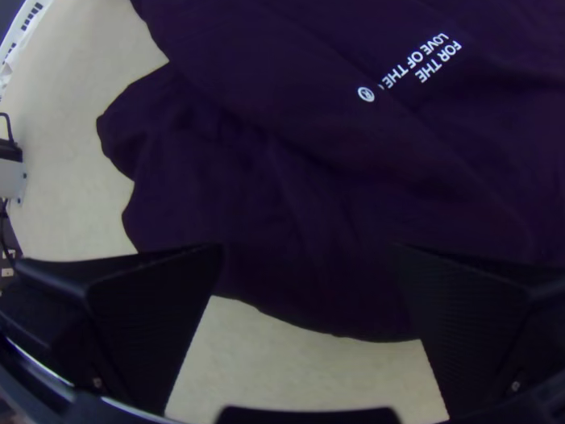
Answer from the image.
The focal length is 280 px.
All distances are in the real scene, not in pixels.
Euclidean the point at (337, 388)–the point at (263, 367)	2.0 inches
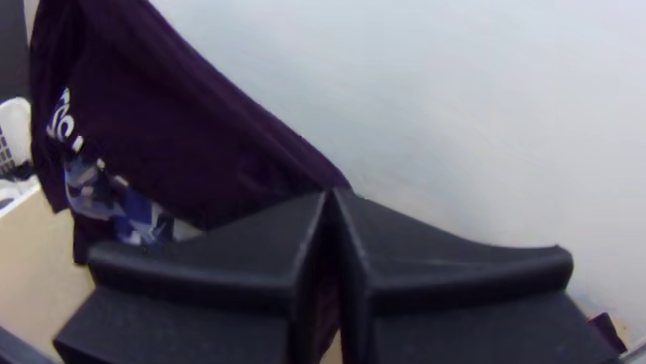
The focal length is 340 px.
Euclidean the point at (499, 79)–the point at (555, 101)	3.6 inches
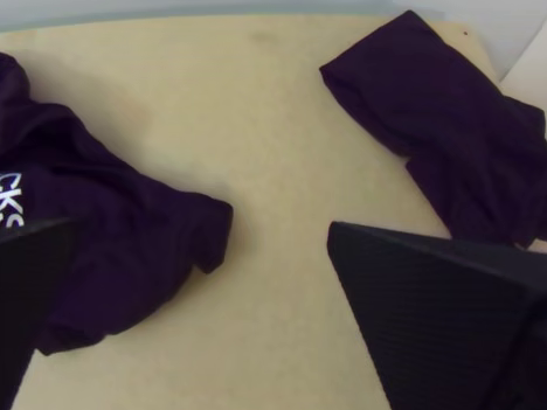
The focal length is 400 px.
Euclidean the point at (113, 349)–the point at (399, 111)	13.5 inches
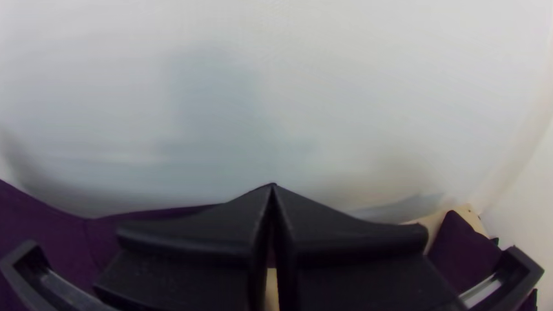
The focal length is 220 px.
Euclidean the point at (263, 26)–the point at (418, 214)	21.8 inches
